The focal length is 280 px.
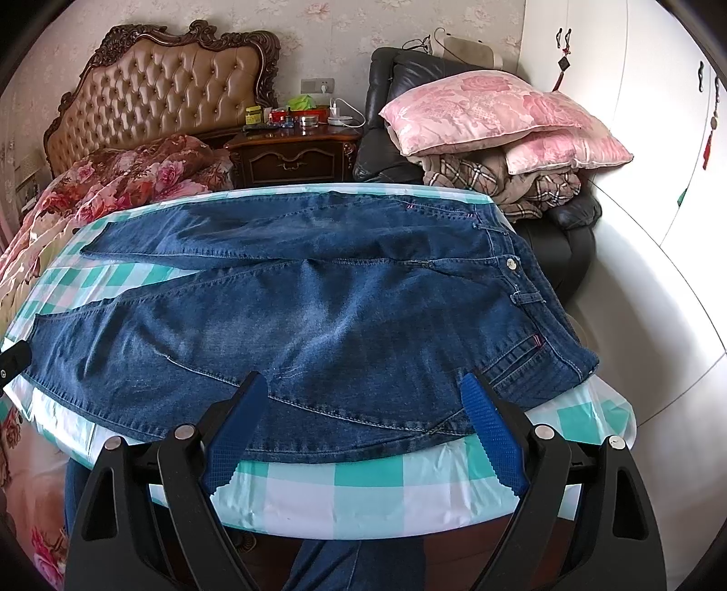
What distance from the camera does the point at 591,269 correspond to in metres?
0.82

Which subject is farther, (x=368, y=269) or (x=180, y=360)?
(x=368, y=269)

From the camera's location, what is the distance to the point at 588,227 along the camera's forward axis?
0.75 metres

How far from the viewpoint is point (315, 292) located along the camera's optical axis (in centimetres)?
32.9

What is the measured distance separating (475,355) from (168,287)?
16.10 inches

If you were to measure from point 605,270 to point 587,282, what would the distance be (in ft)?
0.36

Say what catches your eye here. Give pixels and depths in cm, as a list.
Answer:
- brown plaid blanket (495, 182): 71.5 cm

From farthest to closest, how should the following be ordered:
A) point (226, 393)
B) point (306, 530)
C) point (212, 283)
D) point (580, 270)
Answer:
point (580, 270)
point (212, 283)
point (226, 393)
point (306, 530)

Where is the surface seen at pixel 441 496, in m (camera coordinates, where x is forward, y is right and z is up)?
(0.185, 0.063, -0.160)

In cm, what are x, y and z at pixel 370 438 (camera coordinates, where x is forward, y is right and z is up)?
(21.5, 0.4, -11.4)

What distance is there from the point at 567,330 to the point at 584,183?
89.5cm

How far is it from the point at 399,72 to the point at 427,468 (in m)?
1.34

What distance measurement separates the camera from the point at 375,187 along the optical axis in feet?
1.81

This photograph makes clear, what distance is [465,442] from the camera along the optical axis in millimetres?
217

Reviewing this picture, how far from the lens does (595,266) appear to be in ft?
2.61

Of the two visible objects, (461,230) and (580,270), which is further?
(580,270)

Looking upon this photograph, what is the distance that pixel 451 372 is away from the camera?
0.842 feet

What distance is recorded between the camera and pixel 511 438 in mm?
69
